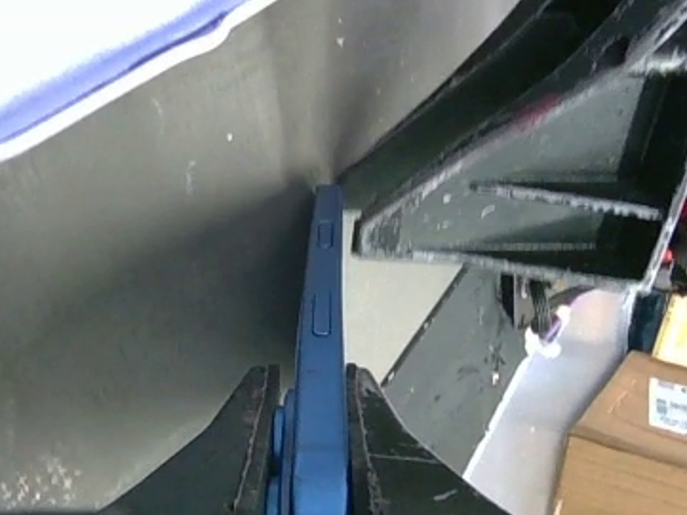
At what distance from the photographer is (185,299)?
0.578 ft

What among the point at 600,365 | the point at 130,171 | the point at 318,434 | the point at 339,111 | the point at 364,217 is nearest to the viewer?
the point at 318,434

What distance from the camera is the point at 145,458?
0.174m

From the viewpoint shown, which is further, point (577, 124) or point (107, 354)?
point (577, 124)

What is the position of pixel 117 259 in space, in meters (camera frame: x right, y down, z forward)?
(-0.048, 0.000, 0.154)

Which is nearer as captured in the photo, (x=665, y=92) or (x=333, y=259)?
(x=333, y=259)

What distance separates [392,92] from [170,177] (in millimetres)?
109

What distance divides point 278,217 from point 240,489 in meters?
0.127

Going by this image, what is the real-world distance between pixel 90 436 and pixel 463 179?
0.363ft

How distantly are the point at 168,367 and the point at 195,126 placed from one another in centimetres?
5.7

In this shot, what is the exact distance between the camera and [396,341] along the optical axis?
0.295 metres

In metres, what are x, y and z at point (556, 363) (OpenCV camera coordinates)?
(0.156, 0.078, 0.550)

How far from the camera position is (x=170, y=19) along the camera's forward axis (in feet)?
0.490

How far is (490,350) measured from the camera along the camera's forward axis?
1.271ft

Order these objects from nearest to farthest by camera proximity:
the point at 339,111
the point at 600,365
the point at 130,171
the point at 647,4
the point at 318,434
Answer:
1. the point at 318,434
2. the point at 130,171
3. the point at 647,4
4. the point at 339,111
5. the point at 600,365

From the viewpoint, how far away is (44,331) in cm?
14.1

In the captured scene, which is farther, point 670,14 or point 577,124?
point 577,124

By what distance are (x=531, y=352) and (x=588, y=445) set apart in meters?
0.208

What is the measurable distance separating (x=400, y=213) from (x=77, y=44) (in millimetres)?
96

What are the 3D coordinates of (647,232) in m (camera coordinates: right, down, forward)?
(0.080, -0.006, 0.200)

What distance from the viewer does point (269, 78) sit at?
189 millimetres

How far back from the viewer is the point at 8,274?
0.430 ft

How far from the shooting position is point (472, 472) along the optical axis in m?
0.410
